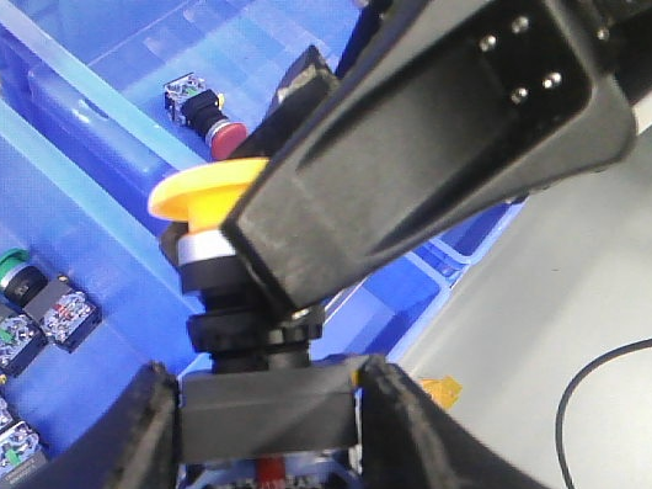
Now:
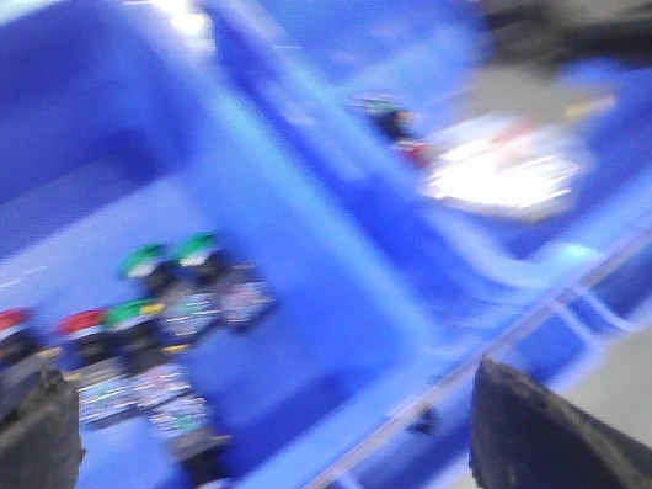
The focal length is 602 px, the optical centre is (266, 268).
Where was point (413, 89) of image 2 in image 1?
[224, 73]
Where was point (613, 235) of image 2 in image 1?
hidden
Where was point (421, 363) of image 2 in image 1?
hidden
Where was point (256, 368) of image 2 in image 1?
[92, 383]
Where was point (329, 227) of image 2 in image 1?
[114, 229]
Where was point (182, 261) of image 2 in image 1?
out of view
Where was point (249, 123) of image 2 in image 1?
[16, 131]
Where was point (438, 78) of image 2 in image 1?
[247, 60]
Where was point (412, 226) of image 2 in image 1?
hidden
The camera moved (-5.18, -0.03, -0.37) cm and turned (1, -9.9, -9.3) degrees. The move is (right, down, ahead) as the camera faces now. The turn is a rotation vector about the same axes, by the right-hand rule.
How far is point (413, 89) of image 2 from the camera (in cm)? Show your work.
Match in image 1: (224, 73)
Lens distortion: small
With the camera's turn undone = (224, 73) rotated by (-1, 9.9, 9.3) degrees = (359, 87)
Shift in x = 359 - 413 = -54 px
Pixels from centre = 359 - 266 = 93 px
Depth = (focal length · move right - pixels from centre · move ahead) / shift = (602 · (-5.18) - 93 · (-0.37)) / (-54) = (-3118.36 - (-34.41)) / (-54) = -3083.95 / (-54) = 57.1 cm
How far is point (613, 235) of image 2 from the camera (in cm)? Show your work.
Match in image 1: hidden, so can't triangulate
Depth ≈ 32.0 cm
